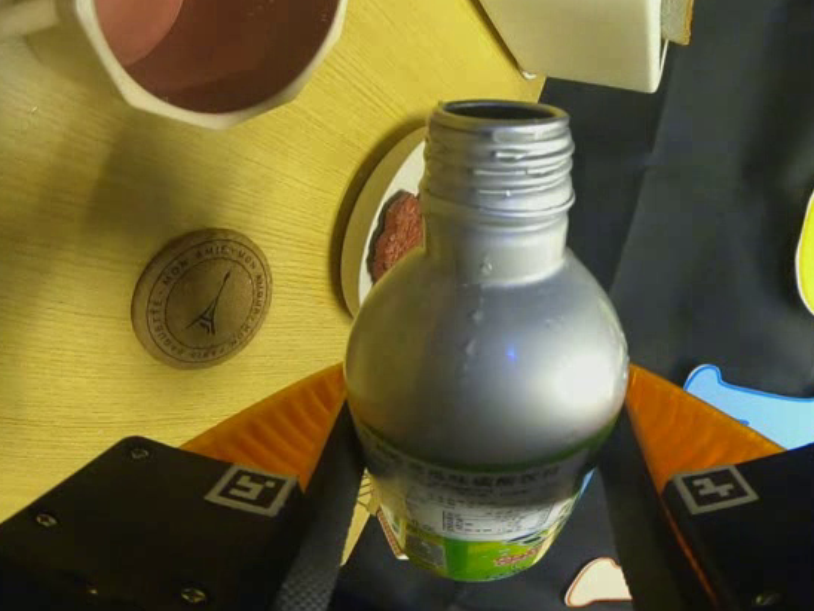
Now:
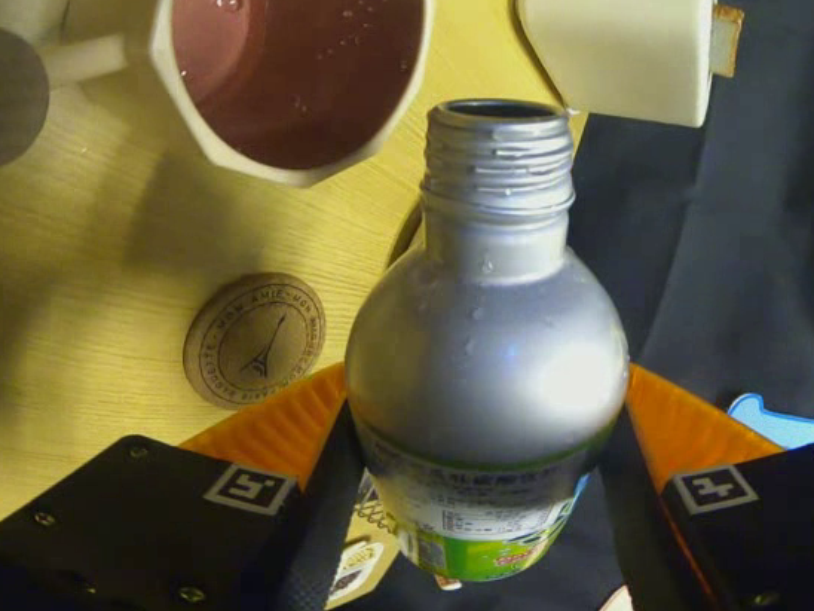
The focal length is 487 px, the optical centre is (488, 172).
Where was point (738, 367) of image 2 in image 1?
[694, 337]
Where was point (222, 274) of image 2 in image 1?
[169, 230]
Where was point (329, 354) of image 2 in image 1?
[279, 316]
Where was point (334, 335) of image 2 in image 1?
[283, 295]
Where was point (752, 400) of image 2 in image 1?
[709, 372]
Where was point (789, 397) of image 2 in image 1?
[747, 370]
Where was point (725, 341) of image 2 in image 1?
[681, 309]
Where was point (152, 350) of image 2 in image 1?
[102, 306]
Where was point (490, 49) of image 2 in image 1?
[443, 13]
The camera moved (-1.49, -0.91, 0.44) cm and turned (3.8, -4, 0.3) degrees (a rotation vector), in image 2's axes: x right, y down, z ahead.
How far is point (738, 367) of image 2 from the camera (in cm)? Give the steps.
Match in image 1: (694, 337)
Lens distortion: too large to triangulate
Depth by eye ~ 55.2 cm
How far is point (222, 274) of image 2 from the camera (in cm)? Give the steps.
Match in image 1: (169, 230)
Lens distortion: too large to triangulate
Depth by eye ~ 21.3 cm
